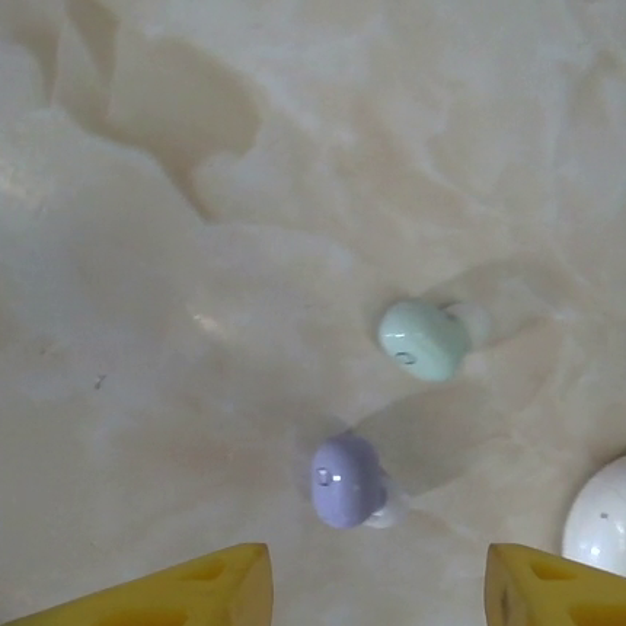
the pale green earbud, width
1.7 centimeters
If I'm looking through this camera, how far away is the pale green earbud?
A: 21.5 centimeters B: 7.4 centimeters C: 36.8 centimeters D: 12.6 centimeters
D
